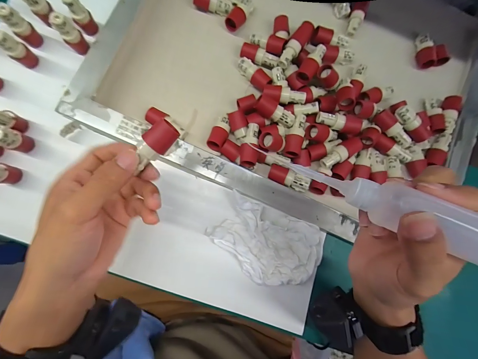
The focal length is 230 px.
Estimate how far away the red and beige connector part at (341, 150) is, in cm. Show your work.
Edges: (320, 164), (360, 140)
True size ~ 6.1 cm
Size in the image = sqrt((360 - 320)**2 + (164 - 140)**2) = 47 px
Depth = focal length * true size / size in the image = 230 * 6.1 / 47 = 29.9 cm
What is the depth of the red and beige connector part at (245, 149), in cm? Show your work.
Edges: (250, 123), (248, 168)
True size ~ 5.6 cm
Size in the image = sqrt((250 - 248)**2 + (168 - 123)**2) = 45 px
Depth = focal length * true size / size in the image = 230 * 5.6 / 45 = 28.6 cm
